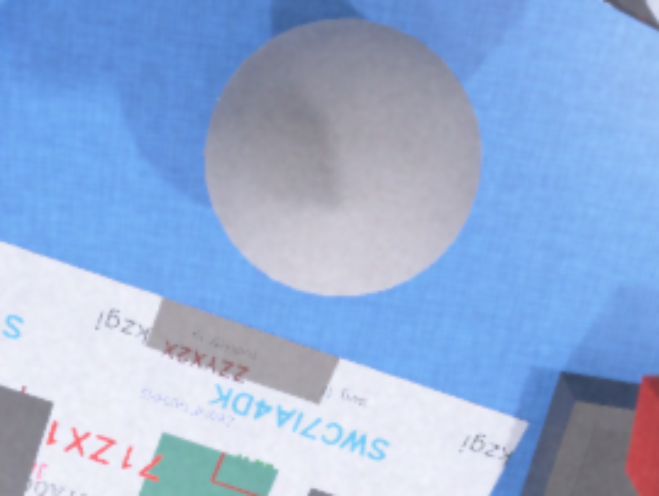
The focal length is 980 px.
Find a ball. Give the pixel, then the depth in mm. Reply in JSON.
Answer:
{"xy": [342, 157], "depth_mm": 207}

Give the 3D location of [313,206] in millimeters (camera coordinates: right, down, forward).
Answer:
(-3, -9, 210)

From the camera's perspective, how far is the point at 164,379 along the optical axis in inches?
11.78

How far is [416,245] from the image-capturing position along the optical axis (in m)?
0.220

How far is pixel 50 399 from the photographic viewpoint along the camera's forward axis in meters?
0.301

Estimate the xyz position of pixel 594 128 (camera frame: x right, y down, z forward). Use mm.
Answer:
(71, -32, 273)

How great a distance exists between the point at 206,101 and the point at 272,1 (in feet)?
0.105

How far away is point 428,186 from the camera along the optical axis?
21.3cm

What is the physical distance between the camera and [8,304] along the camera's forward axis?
11.34 inches

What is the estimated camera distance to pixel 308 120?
0.208 meters

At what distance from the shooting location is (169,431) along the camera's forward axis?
30.6cm

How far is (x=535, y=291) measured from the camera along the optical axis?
29.1 centimetres
